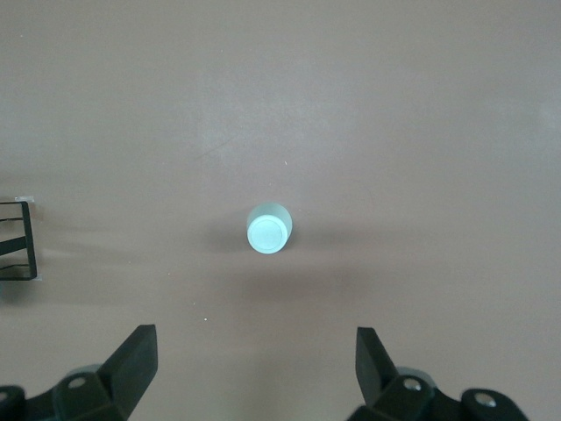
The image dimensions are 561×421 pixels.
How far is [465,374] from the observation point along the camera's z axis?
0.593 metres

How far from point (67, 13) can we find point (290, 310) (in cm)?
58.6

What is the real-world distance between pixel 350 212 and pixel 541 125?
0.335 m

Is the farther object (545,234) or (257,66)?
(545,234)

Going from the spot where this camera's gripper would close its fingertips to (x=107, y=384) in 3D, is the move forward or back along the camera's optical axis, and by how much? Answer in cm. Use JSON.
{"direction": "back", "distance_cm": 5.1}

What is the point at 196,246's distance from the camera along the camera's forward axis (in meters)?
0.564

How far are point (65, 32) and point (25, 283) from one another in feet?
1.362

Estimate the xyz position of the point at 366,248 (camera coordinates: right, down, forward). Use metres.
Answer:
(0.140, 0.061, 0.565)

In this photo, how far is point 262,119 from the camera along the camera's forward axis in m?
0.537

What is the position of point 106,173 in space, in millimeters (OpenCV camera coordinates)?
(-286, -63, 547)

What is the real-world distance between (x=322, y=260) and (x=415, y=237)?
161 millimetres

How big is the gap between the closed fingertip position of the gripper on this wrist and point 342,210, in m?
0.412

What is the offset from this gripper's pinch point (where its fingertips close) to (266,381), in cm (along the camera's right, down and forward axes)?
(-1.9, 24.0, 43.1)

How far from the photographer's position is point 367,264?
1.864ft

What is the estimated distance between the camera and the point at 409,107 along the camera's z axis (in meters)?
0.535

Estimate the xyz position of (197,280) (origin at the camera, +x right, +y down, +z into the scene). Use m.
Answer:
(-0.143, 0.115, 0.571)

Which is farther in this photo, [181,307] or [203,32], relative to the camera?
[181,307]

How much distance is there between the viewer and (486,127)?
539 mm

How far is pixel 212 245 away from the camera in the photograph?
1.848ft

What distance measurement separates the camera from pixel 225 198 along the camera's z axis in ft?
1.816

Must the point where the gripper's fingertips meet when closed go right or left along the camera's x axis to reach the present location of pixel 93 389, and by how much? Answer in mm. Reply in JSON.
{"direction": "left", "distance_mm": 49}

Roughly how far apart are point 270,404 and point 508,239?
50.0 cm

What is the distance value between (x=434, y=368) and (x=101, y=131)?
2.266 ft

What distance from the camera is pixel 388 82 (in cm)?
53.0

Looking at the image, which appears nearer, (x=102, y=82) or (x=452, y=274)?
(x=102, y=82)
